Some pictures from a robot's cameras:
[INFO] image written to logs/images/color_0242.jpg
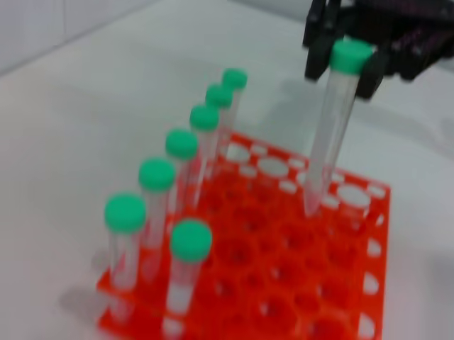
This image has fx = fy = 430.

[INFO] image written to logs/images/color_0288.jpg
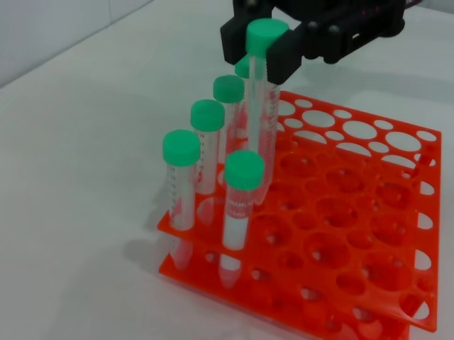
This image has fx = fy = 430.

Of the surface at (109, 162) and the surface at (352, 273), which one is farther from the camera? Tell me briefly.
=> The more distant is the surface at (109, 162).
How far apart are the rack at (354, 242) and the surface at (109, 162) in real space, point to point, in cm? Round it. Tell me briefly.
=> The distance is about 23 centimeters.
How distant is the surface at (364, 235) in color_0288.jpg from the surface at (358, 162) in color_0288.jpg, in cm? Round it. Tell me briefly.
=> It comes to 8 centimeters.
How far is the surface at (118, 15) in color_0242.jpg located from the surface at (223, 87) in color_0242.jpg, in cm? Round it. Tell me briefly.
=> Just about 42 centimeters.
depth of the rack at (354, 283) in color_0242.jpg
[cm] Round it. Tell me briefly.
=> Estimated at 30 centimeters.
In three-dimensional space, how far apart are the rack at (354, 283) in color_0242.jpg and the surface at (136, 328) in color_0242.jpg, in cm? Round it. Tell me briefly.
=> approx 15 centimeters
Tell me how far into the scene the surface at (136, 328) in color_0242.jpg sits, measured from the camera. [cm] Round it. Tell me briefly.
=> Estimated at 29 centimeters.
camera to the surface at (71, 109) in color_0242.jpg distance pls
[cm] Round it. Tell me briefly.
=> Maybe 48 centimeters.
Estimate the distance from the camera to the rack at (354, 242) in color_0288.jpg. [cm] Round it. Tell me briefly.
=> Estimated at 28 centimeters.
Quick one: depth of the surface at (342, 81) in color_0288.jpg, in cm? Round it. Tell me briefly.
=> It's about 55 centimeters away.
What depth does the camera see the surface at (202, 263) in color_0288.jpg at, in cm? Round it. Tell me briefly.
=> It's about 31 centimeters away.
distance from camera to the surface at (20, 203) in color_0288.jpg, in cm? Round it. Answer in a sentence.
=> The camera is 35 centimeters from the surface at (20, 203) in color_0288.jpg.
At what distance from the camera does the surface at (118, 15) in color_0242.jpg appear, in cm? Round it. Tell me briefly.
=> I'd say 68 centimeters.
